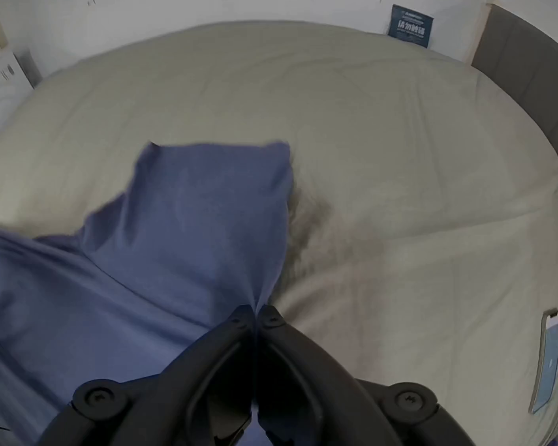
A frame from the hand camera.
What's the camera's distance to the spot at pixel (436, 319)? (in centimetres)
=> 15.7 cm.
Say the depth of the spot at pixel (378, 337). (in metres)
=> I'd estimate 0.156 m.
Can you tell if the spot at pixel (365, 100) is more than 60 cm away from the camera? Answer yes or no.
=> no
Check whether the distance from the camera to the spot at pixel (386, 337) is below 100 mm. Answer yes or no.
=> no
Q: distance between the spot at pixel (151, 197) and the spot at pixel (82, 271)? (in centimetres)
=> Close to 11.0 cm.
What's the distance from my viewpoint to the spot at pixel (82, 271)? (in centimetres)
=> Roughly 16.5 cm from the viewpoint.
